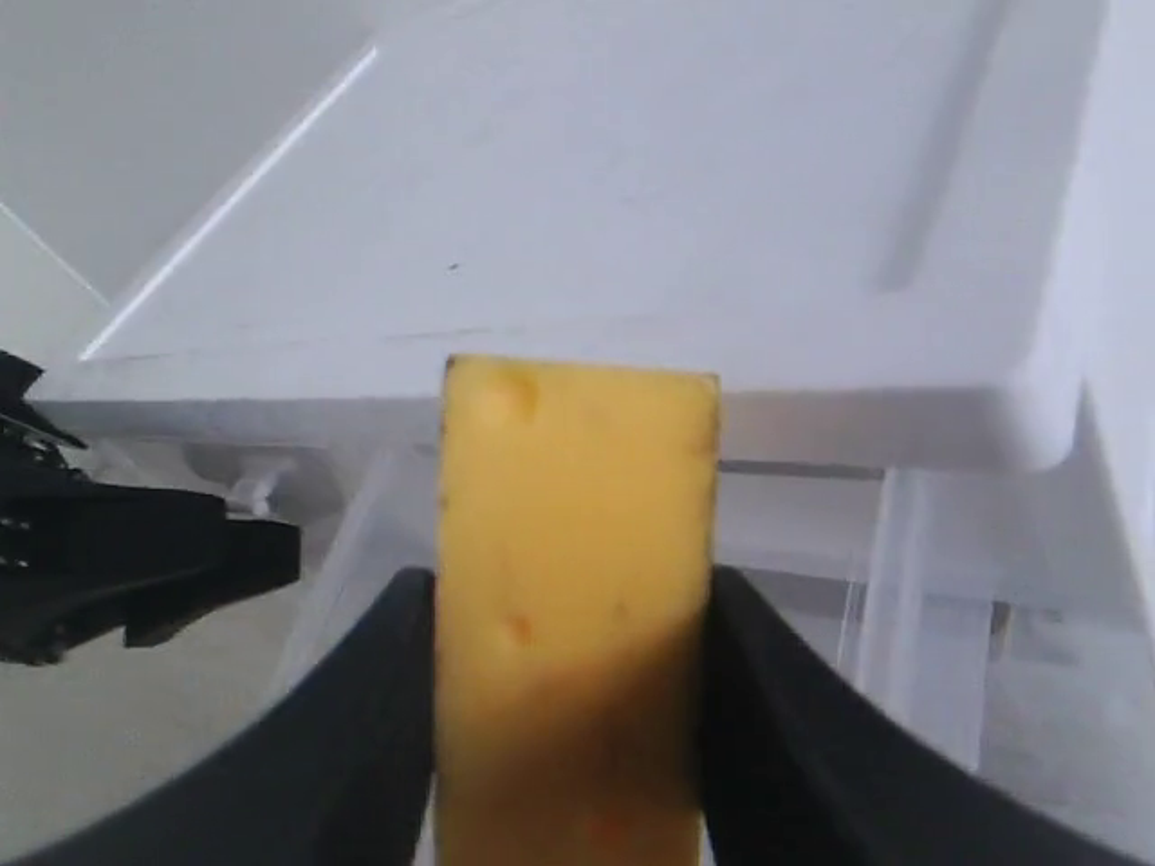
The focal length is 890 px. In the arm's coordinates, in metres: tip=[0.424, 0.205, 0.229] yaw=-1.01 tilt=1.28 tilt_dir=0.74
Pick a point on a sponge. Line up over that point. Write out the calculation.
Sponge: pixel (574, 543)
Spot straight below the gripper: (570, 630)
Offset right in the image ≈ 0.012 m
Offset up in the image ≈ -0.005 m, ignoring height (the point only appears above the landing spot because of the viewpoint)
Image right, in the arm's axes = (cos(yaw), sin(yaw)) = (cos(-1.01), sin(-1.01)) = (0.532, -0.847)
Image up, in the arm's axes = (-sin(yaw), cos(yaw)) = (0.847, 0.532)
Move = offset right * image right + offset up * image up = 0.012 * (0.532, -0.847) + (-0.005) * (0.847, 0.532) = (0.002, -0.013) m
Goal = tip + move = (0.424, 0.205) + (0.002, -0.013) = (0.426, 0.192) m
Distance to move = sqrt(0.002^2 + (-0.013)^2) = 0.013 m
Lined up before moving (within 0.02 m)? 0.013 < 0.02, so yes
